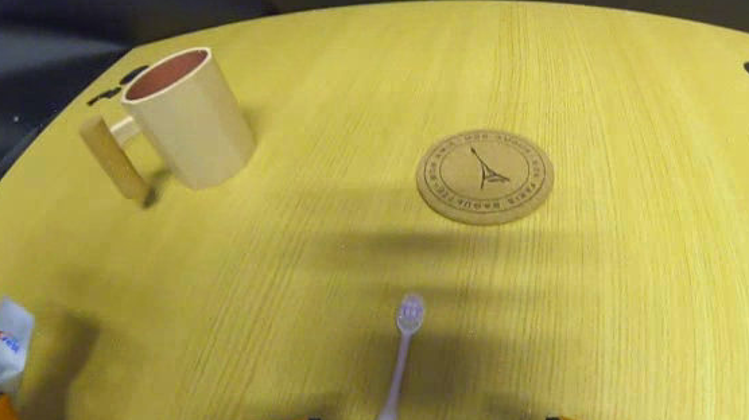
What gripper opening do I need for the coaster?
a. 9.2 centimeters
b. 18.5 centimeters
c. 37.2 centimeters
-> a. 9.2 centimeters
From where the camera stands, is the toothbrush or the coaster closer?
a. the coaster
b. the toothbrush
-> b. the toothbrush
